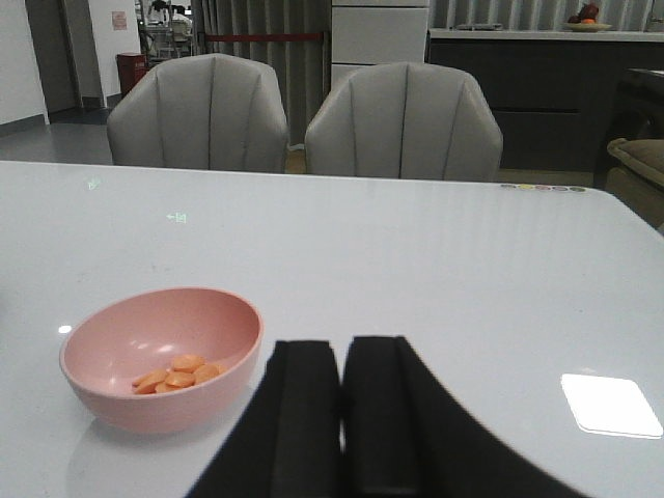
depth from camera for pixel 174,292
About 42.5 cm
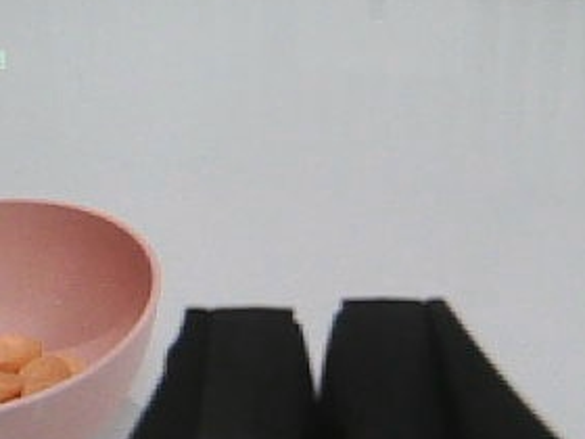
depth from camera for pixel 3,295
About 42.9 cm
